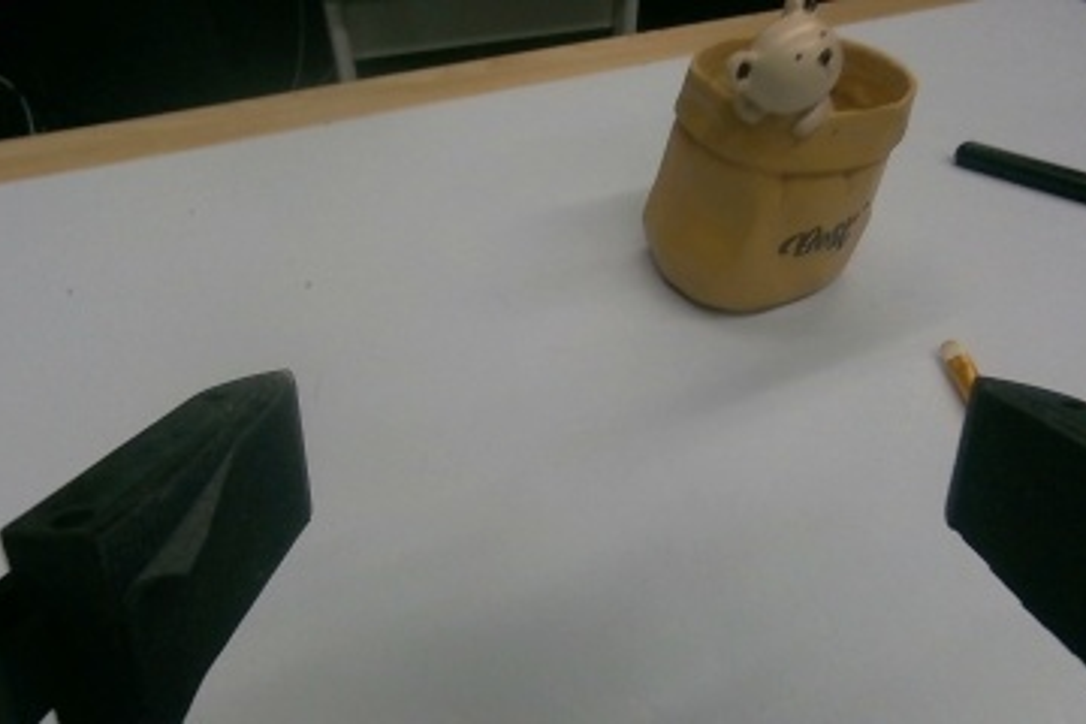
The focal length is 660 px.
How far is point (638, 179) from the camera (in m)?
0.316
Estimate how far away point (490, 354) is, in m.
0.231
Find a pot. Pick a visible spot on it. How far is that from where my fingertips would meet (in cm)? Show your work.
Where the fingertips would meet: at (618, 407), depth ≈ 11.4 cm
Pot: at (776, 182), depth ≈ 20.8 cm
Forward = object depth − fingertip depth = 20.8 − 11.4 = 9.4 cm
Right of the fingertips ≈ 5.9 cm
Down from the fingertips ≈ -6.5 cm
Distance = √(forward² + right² + down²) = √(9.4² + 5.9² + (-6.5)²) = 12.9 cm
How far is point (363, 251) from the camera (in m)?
0.271
